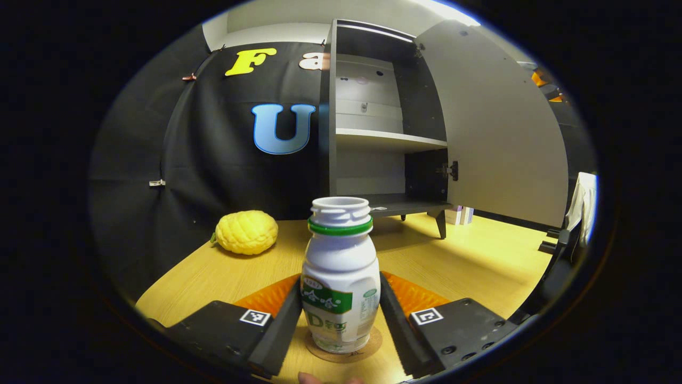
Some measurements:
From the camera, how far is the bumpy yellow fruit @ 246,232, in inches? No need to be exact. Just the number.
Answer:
15
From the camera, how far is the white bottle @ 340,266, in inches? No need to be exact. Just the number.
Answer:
3
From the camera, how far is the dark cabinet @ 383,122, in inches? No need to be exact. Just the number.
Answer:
27
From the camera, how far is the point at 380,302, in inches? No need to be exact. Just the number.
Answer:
4
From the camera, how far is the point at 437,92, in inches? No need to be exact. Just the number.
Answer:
16
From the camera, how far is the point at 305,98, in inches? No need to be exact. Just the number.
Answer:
29
